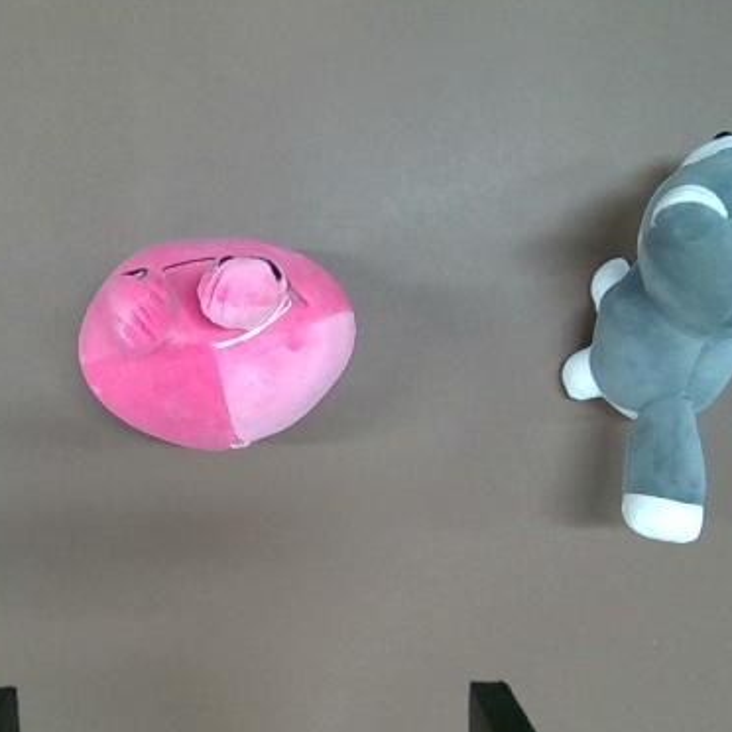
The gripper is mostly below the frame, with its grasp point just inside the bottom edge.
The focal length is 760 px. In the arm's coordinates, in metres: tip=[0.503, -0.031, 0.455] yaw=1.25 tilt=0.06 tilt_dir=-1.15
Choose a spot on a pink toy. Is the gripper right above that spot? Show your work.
Pink toy: pixel (215, 343)
Where the gripper would land: (297, 422)
Gap right in the image ≈ -0.047 m
Gap up in the image ≈ 0.060 m
Image right, in the arm's axes = (cos(yaw), sin(yaw)) = (cos(1.25), sin(1.25)) = (0.315, 0.949)
Image up, in the arm's axes = (-sin(yaw), cos(yaw)) = (-0.949, 0.315)
Move = gap right × image right + gap up × image up = -0.047 × (0.315, 0.949) + 0.060 × (-0.949, 0.315) = (-0.072, -0.026) m
Goal = tip + move = (0.503, -0.031) + (-0.072, -0.026) = (0.431, -0.057) m
Distance to move = √((-0.072)² + (-0.026)²) = 0.077 m
Lined up (within 0.02 m)? 0.077 ≥ 0.02, so no
